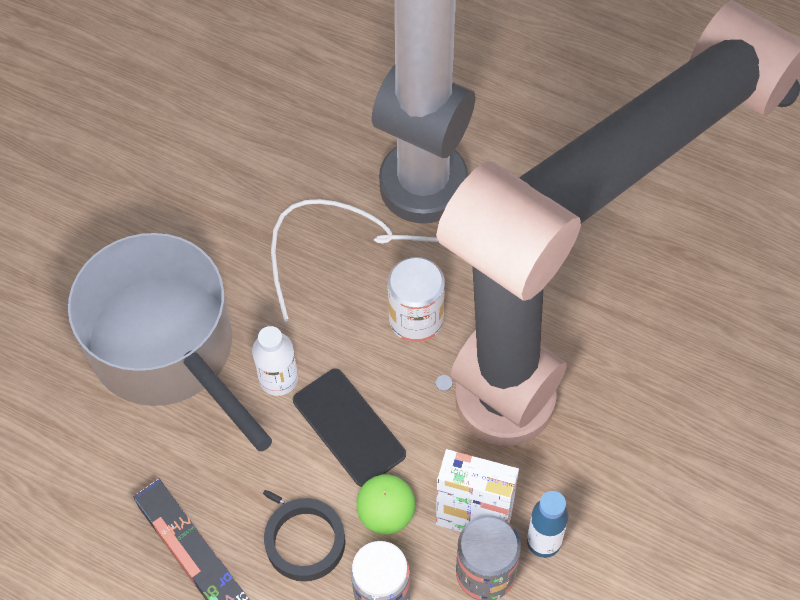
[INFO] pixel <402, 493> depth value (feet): 6
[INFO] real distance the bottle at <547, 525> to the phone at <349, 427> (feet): 1
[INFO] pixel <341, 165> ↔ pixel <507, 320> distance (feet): 2
